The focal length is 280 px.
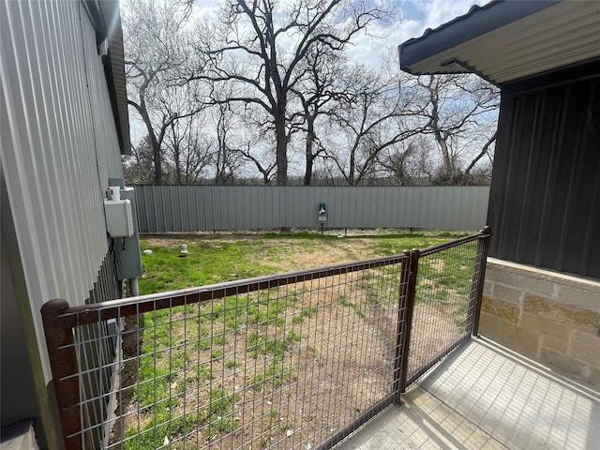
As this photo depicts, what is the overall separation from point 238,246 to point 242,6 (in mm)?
10832

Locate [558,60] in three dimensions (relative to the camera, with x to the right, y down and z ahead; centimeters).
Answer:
(203, -130, 218)

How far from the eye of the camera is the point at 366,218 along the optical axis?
33.6 ft

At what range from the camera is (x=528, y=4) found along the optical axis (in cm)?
148

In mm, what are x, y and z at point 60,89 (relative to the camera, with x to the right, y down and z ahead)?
(-1368, -774, 1581)

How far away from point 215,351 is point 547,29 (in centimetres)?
358

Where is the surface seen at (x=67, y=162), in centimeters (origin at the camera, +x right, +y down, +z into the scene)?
(-133, -36, 158)

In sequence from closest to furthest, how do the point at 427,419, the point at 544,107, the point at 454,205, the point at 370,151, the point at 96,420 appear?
1. the point at 96,420
2. the point at 427,419
3. the point at 544,107
4. the point at 454,205
5. the point at 370,151

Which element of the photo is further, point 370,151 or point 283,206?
point 370,151

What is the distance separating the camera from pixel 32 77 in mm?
1129

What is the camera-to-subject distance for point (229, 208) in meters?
9.65

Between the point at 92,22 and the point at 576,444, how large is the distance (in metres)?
5.73

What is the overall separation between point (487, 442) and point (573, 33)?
266 centimetres

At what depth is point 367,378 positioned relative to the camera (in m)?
2.41

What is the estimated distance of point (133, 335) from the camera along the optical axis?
10.7 feet

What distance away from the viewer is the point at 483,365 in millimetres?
2484

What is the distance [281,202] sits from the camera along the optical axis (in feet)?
32.7

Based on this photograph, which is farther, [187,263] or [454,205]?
[454,205]

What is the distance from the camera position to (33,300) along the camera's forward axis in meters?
0.92

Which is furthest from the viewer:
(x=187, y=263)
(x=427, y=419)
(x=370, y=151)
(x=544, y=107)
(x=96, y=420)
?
(x=370, y=151)

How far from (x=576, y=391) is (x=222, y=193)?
9134 millimetres

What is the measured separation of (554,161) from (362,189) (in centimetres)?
766
